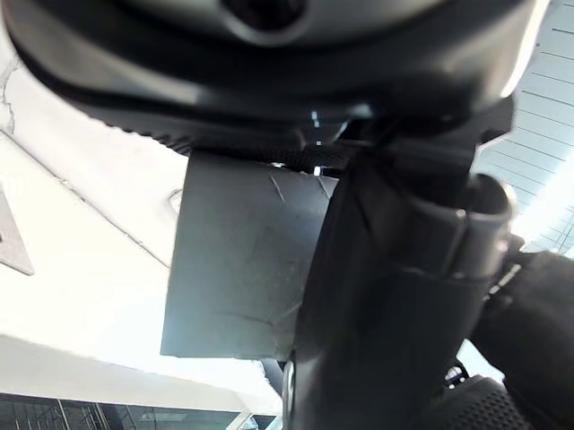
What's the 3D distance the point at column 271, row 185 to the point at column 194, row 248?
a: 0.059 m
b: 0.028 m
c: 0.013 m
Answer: b
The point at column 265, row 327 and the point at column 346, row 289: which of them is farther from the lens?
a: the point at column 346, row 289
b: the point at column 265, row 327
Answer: b
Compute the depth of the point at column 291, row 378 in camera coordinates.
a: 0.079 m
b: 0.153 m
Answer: a
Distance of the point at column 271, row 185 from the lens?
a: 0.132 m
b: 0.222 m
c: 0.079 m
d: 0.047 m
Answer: c
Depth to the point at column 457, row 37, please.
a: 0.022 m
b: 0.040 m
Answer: b
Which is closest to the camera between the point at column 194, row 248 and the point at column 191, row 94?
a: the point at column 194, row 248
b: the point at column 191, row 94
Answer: b
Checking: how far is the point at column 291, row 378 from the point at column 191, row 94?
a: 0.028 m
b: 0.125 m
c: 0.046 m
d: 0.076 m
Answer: d
